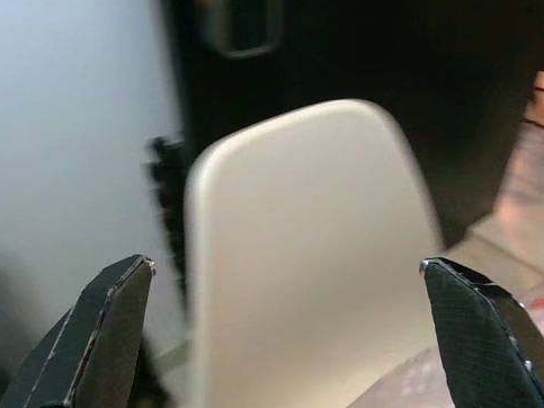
The camera sees the spot at 36,364 at a depth of 2.7 inches.
From where the picture was taken, the spot at 299,141 is about 16.3 inches away.
The z-distance from the camera to the spot at 160,236 is 34.9 inches.
Seen from the camera, the spot at 288,227 lies at a depth of 16.5 inches.
Seen from the camera, of the spot at 483,290 and the spot at 224,41 the further one is the spot at 224,41.
The z-distance from the camera to the spot at 87,202 is 29.8 inches.
